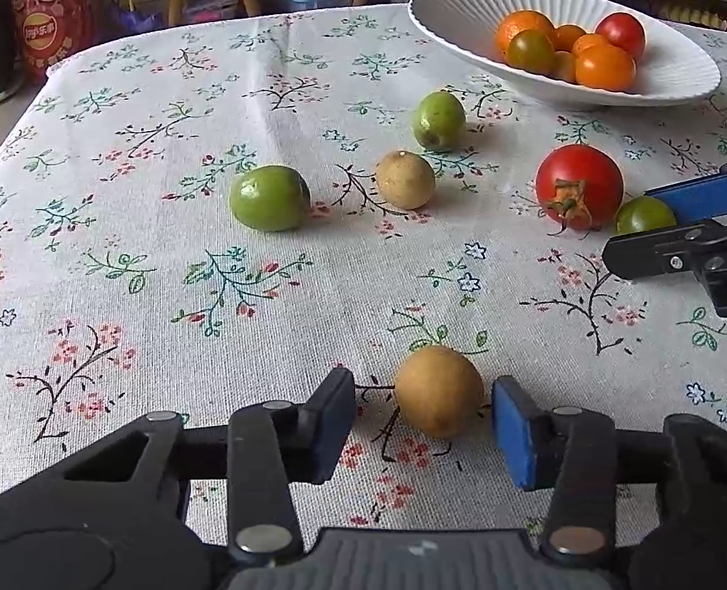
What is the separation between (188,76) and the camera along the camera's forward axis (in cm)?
32.9

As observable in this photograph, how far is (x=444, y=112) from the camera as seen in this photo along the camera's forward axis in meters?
0.25

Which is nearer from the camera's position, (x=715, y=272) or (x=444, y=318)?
(x=715, y=272)

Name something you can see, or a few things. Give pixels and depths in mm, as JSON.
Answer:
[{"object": "red bag", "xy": [39, 18], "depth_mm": 967}, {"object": "small brown fruit", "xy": [439, 392], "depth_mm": 145}, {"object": "table", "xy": [82, 274], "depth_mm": 202}]

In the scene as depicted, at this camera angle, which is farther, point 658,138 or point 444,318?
point 658,138

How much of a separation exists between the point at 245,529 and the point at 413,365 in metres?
0.09

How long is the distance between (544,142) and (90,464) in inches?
10.22

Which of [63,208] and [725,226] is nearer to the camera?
[725,226]

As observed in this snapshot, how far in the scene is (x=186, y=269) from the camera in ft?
0.67

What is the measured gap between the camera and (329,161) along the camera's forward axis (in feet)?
0.84

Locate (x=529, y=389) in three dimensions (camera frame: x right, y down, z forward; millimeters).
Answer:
(54, 32, 167)

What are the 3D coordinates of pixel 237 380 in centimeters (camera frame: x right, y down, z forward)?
(-4.2, 2.8, 17.1)

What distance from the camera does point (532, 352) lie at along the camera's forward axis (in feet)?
0.58

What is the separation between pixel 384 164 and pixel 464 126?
0.06 m

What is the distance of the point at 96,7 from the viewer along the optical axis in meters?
1.07

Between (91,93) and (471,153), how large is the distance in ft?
0.87

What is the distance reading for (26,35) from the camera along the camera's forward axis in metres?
0.99

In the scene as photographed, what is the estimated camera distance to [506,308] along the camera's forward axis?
0.19 m
